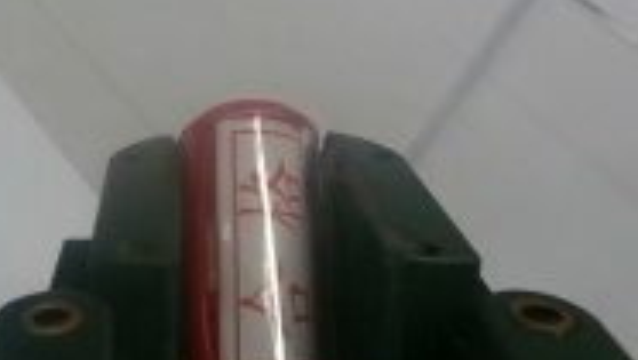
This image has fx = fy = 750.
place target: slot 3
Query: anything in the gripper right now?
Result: a red cylinder with a white label
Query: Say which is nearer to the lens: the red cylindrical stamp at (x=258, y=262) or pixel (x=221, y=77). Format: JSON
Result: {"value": "red cylindrical stamp at (x=258, y=262)"}
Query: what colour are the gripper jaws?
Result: The jaws are dark, close to black with a slight green tint.
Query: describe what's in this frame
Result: Two dark gripper jaws sit either side of a shiny red cylinder with a white label and red characters, against a plain pale grey background.
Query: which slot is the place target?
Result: The place target is slot 3.
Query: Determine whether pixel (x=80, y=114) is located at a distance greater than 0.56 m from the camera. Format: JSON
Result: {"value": false}
